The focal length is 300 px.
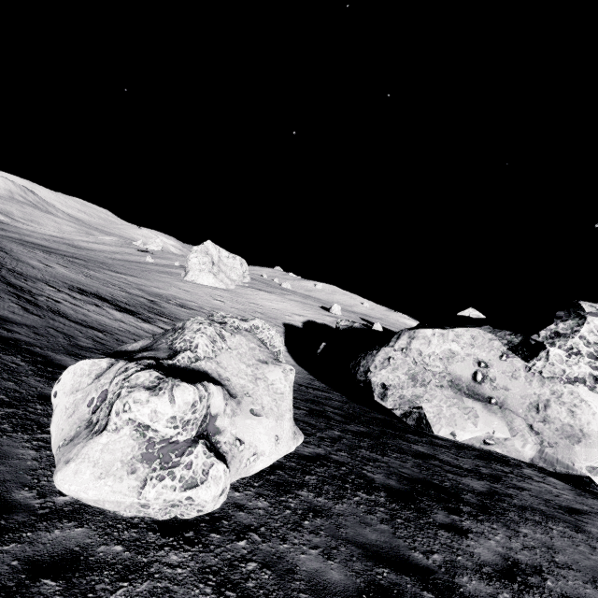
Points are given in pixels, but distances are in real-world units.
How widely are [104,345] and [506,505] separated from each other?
47.2ft

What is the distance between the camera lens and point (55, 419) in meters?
4.59

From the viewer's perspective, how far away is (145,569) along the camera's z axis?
10.5 feet

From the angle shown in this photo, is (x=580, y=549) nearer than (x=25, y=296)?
Yes

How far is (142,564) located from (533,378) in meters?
13.8

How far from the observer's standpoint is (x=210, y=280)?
1918 inches

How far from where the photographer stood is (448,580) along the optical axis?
15.3 ft

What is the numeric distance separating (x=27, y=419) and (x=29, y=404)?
2.01 feet

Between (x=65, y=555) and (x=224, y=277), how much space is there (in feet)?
168

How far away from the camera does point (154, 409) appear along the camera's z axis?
3.59 m

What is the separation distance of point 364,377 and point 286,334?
19654 millimetres

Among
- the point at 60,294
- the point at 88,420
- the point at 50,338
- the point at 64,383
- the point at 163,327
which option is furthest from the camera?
the point at 163,327

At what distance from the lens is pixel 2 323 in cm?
942

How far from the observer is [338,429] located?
10766 millimetres

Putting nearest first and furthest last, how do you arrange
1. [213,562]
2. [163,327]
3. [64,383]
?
[213,562], [64,383], [163,327]

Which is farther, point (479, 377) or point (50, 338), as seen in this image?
point (479, 377)

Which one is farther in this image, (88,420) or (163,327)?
(163,327)

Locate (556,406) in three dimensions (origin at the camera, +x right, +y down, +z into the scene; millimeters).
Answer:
(9423, 3951, 10945)

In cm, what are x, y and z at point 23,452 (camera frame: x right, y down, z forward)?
(-394, 220, 429)

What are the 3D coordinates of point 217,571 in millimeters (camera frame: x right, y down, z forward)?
(-954, 3179, 3490)

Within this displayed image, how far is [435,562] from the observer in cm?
499

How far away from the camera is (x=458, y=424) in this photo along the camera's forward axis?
12203 millimetres

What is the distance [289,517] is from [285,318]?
120 feet
